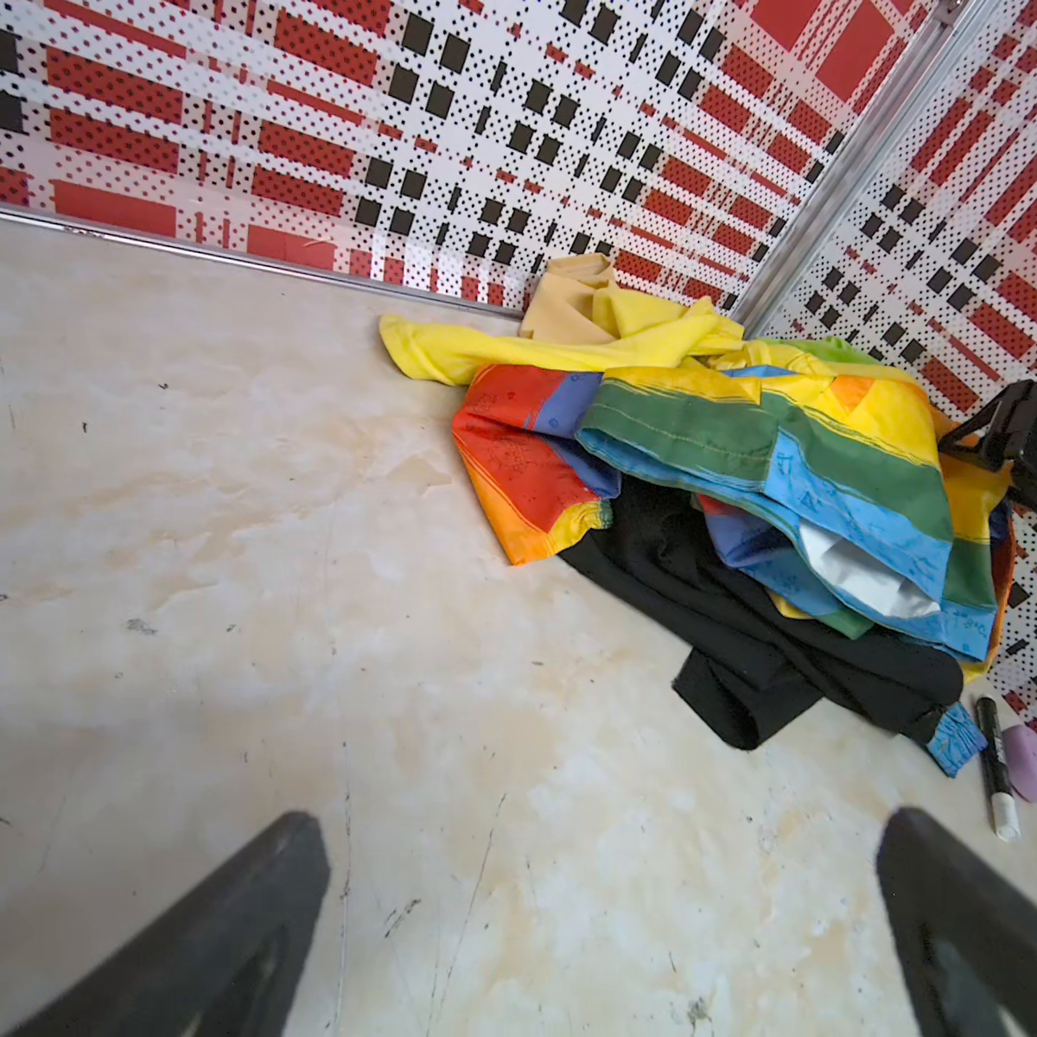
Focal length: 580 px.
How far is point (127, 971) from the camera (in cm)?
6.3
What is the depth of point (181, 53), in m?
0.38
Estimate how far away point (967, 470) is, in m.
0.48
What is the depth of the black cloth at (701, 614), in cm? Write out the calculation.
Real size ≈ 26.2 cm
Edges: (582, 540), (889, 730)
Size in pixels = √((889 - 582)² + (730 - 540)²) = 361 px
Depth = focal length × real size / size in pixels = 580 × 26.2 / 361 = 42.1 cm
